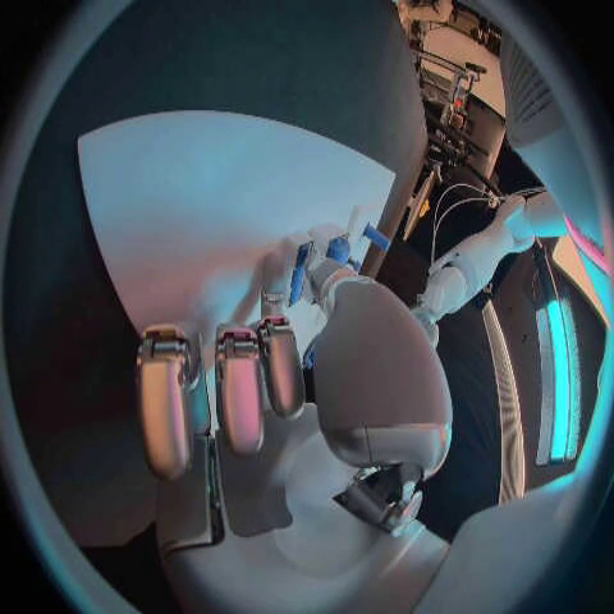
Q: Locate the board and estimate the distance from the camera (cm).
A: column 193, row 218, 7 centimetres
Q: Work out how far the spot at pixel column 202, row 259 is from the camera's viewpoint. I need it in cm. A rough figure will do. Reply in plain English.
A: The distance between the lens and the spot at pixel column 202, row 259 is 8 centimetres.
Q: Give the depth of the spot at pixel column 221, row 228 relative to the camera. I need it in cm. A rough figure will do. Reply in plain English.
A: From where the picture was taken, the spot at pixel column 221, row 228 is about 8 centimetres away.
